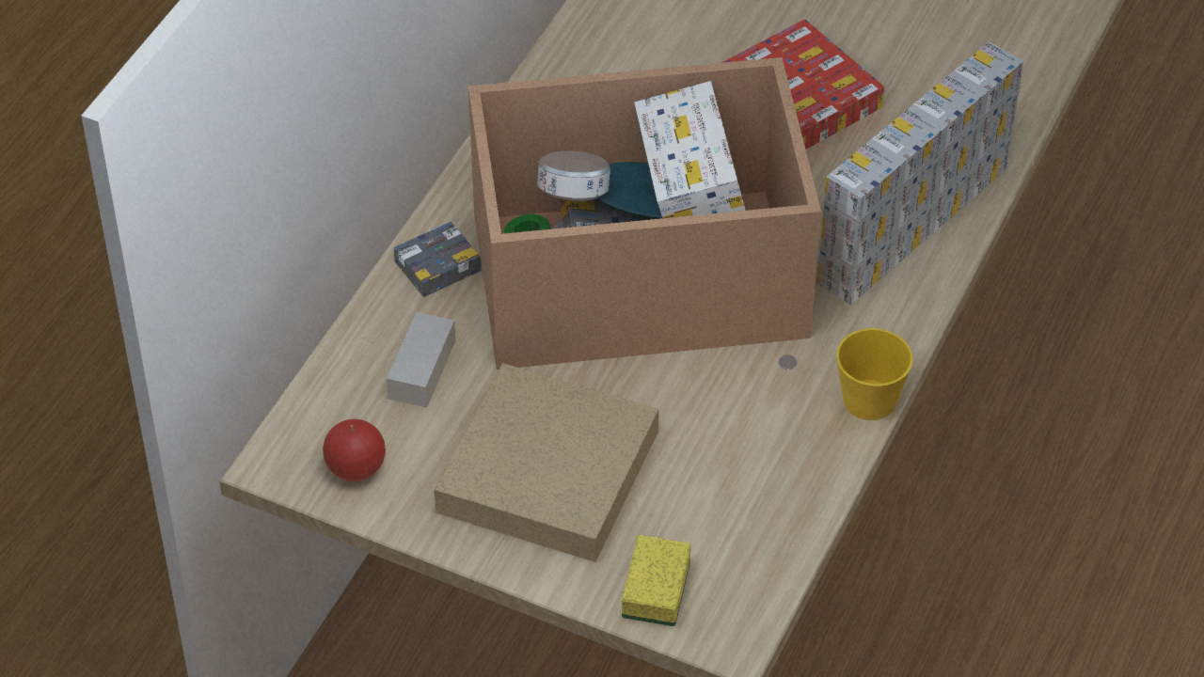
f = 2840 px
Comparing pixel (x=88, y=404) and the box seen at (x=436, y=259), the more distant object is pixel (x=88, y=404).
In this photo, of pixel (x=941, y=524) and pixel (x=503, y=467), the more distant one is pixel (x=941, y=524).
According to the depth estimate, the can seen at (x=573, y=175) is 10.9 feet from the camera.
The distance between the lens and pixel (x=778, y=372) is 11.1 feet.
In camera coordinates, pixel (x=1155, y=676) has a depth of 12.8 feet.
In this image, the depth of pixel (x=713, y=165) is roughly 10.8 feet.
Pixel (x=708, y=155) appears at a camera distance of 10.8 feet.
